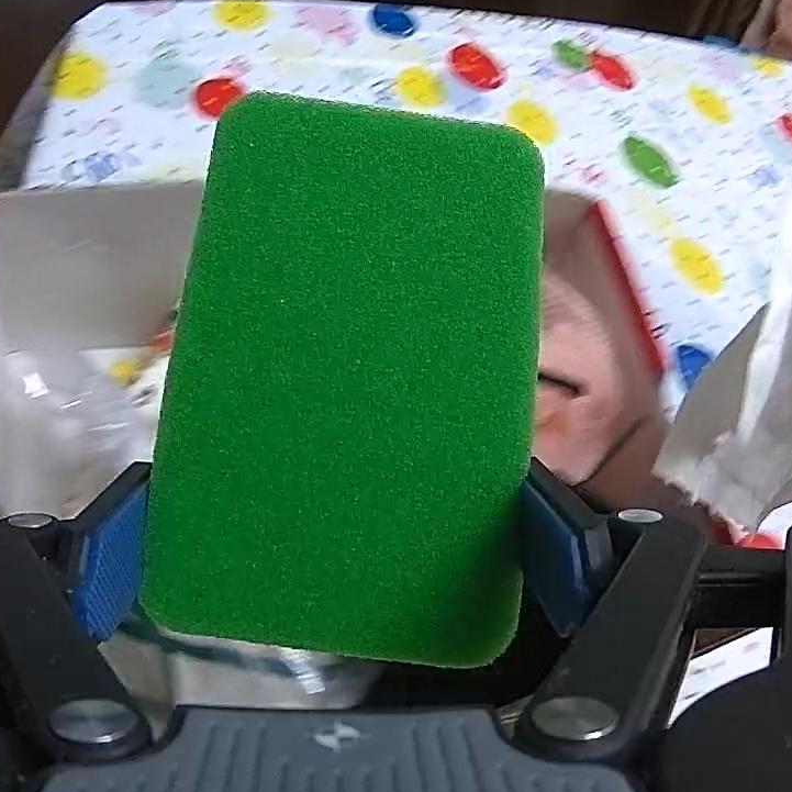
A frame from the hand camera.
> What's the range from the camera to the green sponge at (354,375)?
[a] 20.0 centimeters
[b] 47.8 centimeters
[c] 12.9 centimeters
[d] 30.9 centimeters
c
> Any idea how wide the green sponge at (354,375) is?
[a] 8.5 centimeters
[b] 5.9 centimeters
b
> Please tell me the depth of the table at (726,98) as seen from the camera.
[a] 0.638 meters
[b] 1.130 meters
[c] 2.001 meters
a
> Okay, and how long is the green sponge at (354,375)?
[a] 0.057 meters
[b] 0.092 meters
b
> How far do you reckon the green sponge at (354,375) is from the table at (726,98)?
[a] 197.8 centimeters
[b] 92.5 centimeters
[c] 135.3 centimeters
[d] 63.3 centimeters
d
